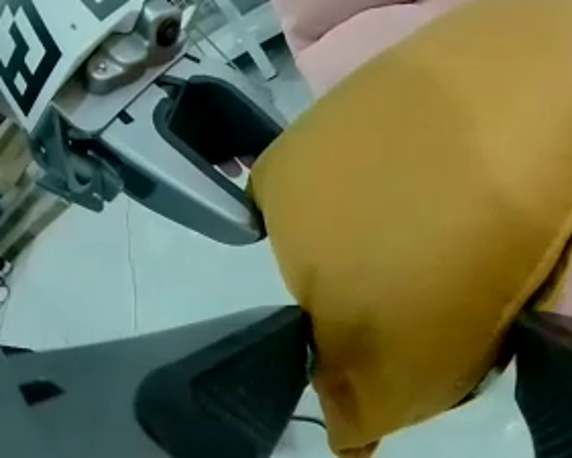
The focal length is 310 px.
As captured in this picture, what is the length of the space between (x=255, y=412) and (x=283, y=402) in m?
0.012

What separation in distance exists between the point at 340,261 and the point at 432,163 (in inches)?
1.66

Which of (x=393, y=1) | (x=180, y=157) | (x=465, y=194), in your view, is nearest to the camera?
(x=465, y=194)

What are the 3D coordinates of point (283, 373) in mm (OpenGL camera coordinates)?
(-2, -42, -93)

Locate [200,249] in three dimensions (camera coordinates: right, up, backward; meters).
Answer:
(-0.289, -0.071, -1.127)

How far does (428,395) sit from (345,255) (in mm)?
53

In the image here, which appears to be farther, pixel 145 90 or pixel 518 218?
pixel 145 90

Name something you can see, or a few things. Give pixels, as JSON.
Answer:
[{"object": "cushion", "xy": [477, 172]}]

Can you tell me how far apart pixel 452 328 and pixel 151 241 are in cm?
131.9

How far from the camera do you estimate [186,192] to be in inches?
5.57

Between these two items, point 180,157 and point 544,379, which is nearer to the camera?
point 544,379

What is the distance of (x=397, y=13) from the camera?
0.267m

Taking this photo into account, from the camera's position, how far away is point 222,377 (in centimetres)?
7.3

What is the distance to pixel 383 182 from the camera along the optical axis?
9.1 centimetres

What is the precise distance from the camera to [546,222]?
66 millimetres

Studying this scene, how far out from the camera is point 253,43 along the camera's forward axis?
1371 millimetres

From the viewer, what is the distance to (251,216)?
0.144m

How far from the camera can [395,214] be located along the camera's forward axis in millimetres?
88
